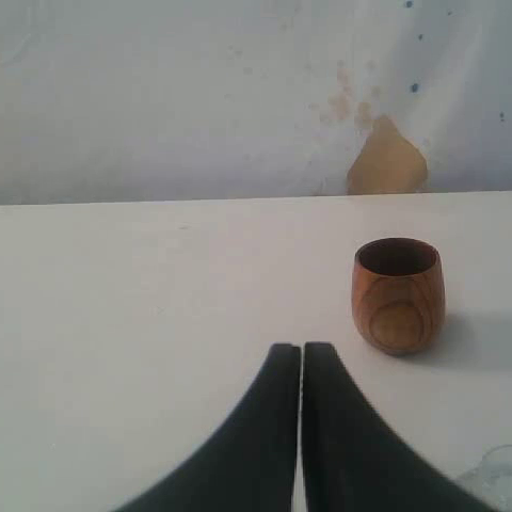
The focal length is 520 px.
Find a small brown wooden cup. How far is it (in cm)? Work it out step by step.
Location: (397, 290)
Opposite edges: (398, 238), (398, 354)
Size in pixels = 354 − 238 = 116 px
Actual size ≈ 9.6 cm
Distance = focal length × actual size ÷ size in pixels = 520 × 9.6 ÷ 116 = 43.0 cm
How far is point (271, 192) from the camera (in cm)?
83.7
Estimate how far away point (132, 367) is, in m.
0.446
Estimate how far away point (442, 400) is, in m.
0.384
